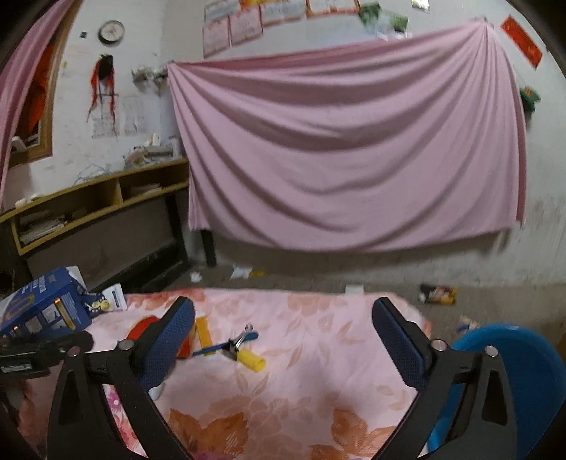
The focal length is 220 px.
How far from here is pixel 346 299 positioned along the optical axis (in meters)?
0.251

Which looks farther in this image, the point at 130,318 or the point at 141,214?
the point at 141,214

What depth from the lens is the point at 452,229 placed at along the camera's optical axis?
0.741 m

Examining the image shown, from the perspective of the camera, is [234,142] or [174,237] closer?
[234,142]

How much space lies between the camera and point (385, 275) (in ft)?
3.388

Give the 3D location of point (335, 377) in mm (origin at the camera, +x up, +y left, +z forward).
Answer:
(-126, -49, 160)

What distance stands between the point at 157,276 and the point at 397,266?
1.424 m

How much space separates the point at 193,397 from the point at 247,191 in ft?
3.097

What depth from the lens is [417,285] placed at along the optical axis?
97.7cm

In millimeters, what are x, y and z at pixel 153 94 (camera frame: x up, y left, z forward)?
(959, 860, 1052)

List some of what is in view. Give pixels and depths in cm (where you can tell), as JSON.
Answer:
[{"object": "pink sheet", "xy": [346, 141], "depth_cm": 82.7}, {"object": "red box", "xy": [141, 327]}, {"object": "blue bin", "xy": [513, 371]}]

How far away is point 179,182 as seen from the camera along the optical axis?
1099 mm

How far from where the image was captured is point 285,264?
1221 millimetres

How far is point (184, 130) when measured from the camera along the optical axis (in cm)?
98.9

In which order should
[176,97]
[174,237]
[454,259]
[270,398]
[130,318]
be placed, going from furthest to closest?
[174,237]
[176,97]
[454,259]
[130,318]
[270,398]

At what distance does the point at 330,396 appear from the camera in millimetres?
141

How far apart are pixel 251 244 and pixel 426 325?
1.077 metres

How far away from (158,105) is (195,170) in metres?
0.670
